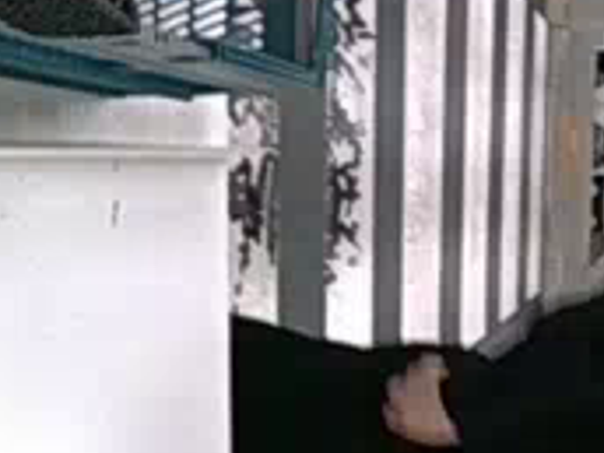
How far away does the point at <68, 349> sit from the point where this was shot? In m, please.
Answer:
Roughly 0.525 metres from the viewpoint.
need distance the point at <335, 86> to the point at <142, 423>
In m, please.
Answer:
Roughly 2.118 metres.
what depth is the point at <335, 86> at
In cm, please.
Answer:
260.1 centimetres from the camera.
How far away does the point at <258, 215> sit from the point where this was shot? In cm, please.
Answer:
It's about 219.8 centimetres away.
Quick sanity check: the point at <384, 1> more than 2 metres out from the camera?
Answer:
Yes
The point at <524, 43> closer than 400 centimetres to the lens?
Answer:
No
